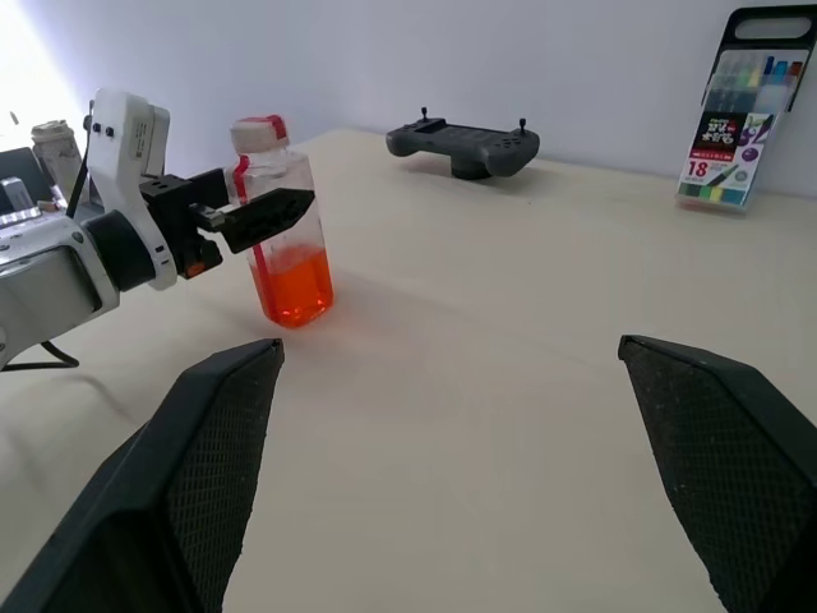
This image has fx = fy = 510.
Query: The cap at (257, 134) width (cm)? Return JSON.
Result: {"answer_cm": 2}
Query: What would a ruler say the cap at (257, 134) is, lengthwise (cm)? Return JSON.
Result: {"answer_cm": 4}
